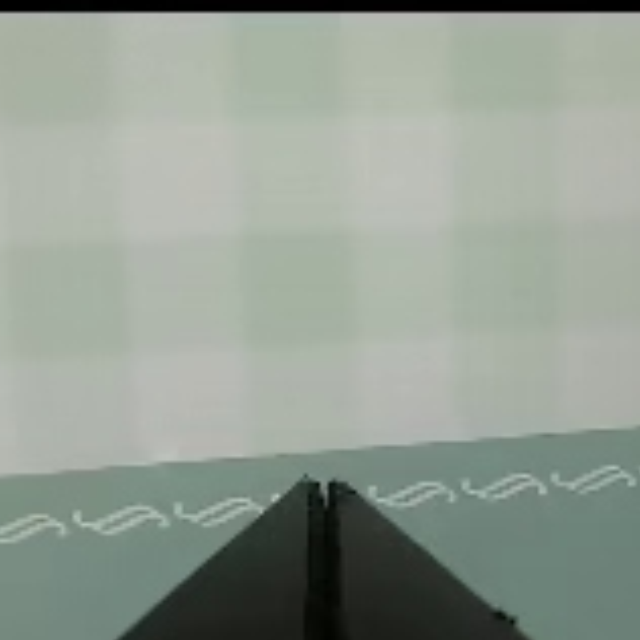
### Along the viewing direction, how far away is the spot at pixel (573,463), in millimetres? No need to be exact. Tell me briefly.
Its depth is about 352 mm.

### Depth of the spot at pixel (232,188) from the viewer, in millimetres? No need to be exact. Tell me briefly.
Depth: 336 mm.

### Quick one: depth of the spot at pixel (601,257), in millimetres? No need to be exact. Tell me briefly.
Roughly 350 mm.

### What is the distance between the camera and the spot at pixel (362,334), in millimetres? No need to be exact. Tell me briefly.
Roughly 342 mm.

### i need the depth for the spot at pixel (131,143)
(in millimetres) No need to be exact. Tell me briefly.
Estimated at 331 mm.

